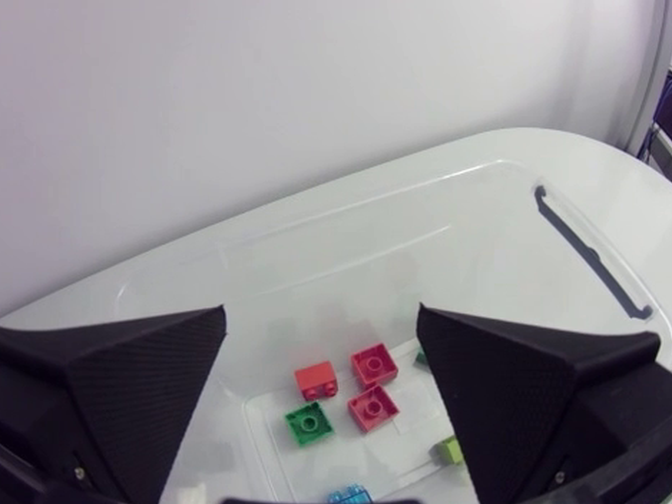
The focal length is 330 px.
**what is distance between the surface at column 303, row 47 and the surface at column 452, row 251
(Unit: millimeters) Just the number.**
283

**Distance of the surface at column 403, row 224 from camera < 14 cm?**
no

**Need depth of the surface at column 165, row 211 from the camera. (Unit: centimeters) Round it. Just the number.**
39

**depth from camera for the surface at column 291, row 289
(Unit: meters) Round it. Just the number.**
0.20

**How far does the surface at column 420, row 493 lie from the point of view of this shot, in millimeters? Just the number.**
212

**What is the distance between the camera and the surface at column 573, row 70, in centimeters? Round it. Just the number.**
60

